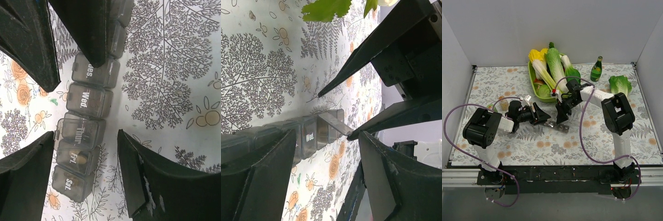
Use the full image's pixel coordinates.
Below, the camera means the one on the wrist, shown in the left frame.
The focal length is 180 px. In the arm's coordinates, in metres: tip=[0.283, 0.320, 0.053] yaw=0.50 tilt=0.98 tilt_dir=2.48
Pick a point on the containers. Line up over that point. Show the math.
Containers: pixel (88, 99)
Spot straight below the gripper: (93, 134)
Error right in the picture: about -0.005 m
Error up in the picture: about 0.031 m
Picture right, in the arm's axes = (cos(yaw), sin(yaw)) = (cos(0.50), sin(0.50)) = (0.878, 0.479)
Picture up, in the arm's axes = (-sin(yaw), cos(yaw)) = (-0.479, 0.878)
Move = error right * picture right + error up * picture up = -0.005 * (0.878, 0.479) + 0.031 * (-0.479, 0.878) = (-0.019, 0.025) m
Goal = tip + move = (0.283, 0.320) + (-0.019, 0.025) = (0.264, 0.345) m
Length of the move = sqrt((-0.019)^2 + 0.025^2) = 0.031 m
Lined up to begin with (within 0.02 m)? 0.031 >= 0.02, so no
